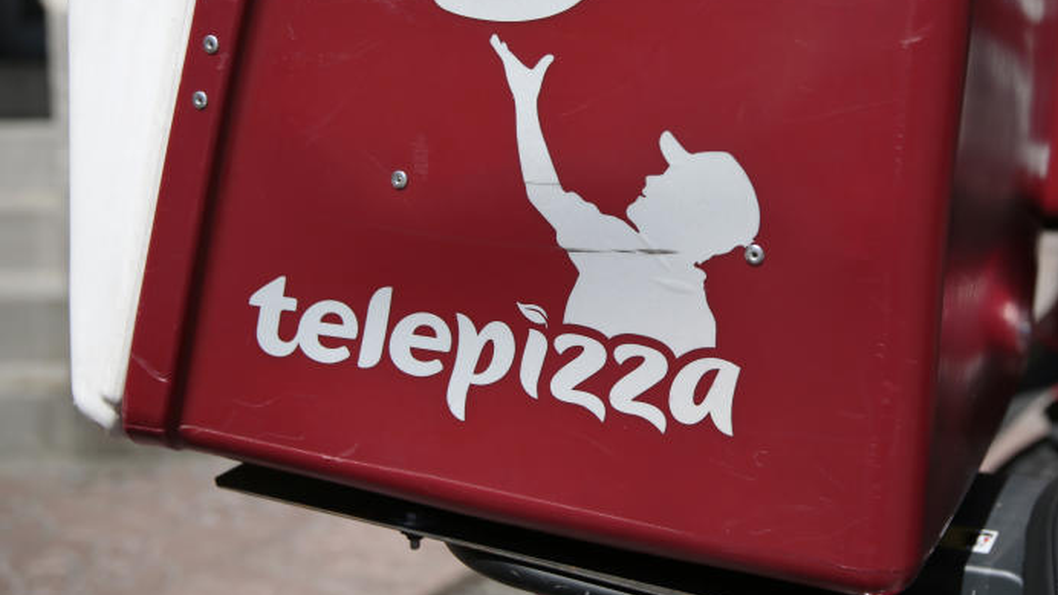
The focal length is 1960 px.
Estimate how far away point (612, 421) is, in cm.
108.6
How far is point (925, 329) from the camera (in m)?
1.04
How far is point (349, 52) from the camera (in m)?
1.11
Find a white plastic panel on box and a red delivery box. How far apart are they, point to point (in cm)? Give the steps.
White plastic panel on box: at (132, 65), depth ≈ 114.8 cm
Red delivery box: at (561, 164), depth ≈ 107.8 cm
Difference in the image plane ≈ 26.4 cm
Depth difference = 114.8 - 107.8 = 7.0 cm
Total distance = √(difference in the image plane² + depth difference²) = √(26.4² + 7.0²) = 27.3 cm
